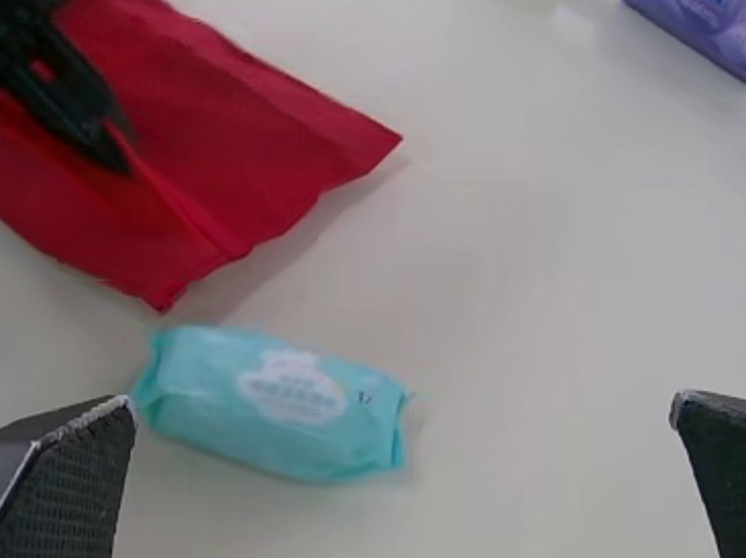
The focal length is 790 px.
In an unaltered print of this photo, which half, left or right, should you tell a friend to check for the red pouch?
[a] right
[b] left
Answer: b
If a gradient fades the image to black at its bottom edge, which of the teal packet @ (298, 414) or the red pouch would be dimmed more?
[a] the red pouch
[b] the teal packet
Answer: b
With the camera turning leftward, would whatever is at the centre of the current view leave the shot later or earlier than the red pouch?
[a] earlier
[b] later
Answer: a
